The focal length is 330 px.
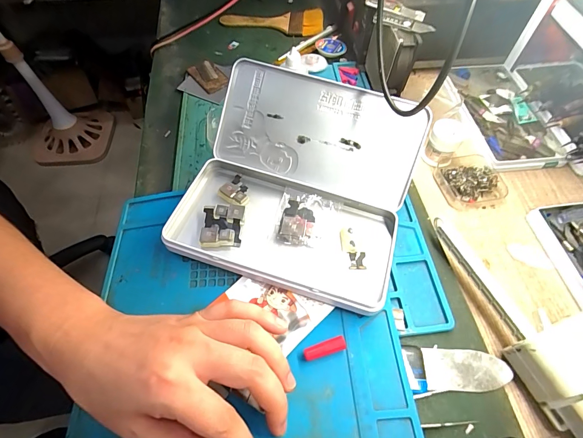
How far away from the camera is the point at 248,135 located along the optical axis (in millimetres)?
333

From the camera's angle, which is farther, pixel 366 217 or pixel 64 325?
pixel 366 217

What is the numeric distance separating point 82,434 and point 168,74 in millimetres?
419

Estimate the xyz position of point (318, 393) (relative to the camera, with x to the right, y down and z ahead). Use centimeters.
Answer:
(2.0, 12.8, 24.1)

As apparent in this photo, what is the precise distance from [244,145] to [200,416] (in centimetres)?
23.8

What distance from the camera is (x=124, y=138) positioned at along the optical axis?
1.443 meters

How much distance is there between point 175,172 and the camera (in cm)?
36.1

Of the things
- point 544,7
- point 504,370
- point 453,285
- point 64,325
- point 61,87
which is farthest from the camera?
point 61,87

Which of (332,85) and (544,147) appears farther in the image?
(544,147)

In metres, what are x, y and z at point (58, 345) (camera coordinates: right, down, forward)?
(-0.152, 0.082, 0.213)

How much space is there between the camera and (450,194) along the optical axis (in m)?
0.352

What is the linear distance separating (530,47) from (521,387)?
0.410 m

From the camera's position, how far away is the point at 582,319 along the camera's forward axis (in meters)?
0.241

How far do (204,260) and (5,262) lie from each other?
14.1cm

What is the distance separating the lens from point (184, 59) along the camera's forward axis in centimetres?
47.1

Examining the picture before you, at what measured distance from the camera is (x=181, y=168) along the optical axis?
364mm

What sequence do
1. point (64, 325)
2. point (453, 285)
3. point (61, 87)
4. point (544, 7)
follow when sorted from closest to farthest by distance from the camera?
point (64, 325) → point (453, 285) → point (544, 7) → point (61, 87)

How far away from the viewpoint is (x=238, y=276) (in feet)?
0.924

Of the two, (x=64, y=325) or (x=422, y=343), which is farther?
(x=422, y=343)

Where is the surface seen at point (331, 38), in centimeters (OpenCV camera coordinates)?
(5.9, -26.3, 47.9)

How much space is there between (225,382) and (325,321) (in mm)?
94

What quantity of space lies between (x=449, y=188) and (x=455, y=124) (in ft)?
0.238

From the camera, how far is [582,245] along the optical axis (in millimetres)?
321
